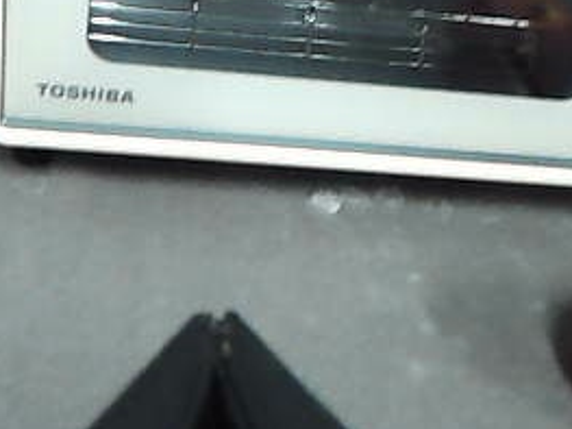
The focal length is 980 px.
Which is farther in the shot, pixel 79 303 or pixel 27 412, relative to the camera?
pixel 79 303

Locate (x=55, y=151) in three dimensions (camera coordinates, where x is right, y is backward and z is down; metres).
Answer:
(-0.109, -0.460, -0.030)

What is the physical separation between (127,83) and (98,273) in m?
0.080

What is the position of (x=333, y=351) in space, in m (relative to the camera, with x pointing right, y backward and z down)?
(0.018, -0.395, 0.054)

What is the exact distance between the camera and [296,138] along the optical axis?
17.35 inches

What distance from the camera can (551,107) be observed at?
447mm

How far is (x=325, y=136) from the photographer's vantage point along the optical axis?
44.2cm

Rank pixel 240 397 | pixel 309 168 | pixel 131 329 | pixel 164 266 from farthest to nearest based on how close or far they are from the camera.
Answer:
pixel 309 168
pixel 164 266
pixel 131 329
pixel 240 397

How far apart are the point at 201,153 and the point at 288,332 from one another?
9.0 cm

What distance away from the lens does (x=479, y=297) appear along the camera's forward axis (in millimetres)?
438

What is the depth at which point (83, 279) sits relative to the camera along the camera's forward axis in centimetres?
39.8

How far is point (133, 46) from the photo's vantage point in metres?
0.400

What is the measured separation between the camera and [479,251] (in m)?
0.464

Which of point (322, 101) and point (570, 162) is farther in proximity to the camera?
point (570, 162)

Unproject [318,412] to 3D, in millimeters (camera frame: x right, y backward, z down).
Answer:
(3, -101, 20)

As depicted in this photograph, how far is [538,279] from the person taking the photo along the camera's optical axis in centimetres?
45.4

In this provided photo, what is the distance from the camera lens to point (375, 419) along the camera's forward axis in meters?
0.372

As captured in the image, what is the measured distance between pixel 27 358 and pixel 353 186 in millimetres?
189

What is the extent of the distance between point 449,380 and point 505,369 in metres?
0.026

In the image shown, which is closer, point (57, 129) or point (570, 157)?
point (57, 129)

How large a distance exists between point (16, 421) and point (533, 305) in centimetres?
22.6

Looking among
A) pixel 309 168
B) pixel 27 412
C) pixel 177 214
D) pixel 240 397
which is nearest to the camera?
pixel 240 397

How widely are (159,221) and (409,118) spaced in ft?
0.394
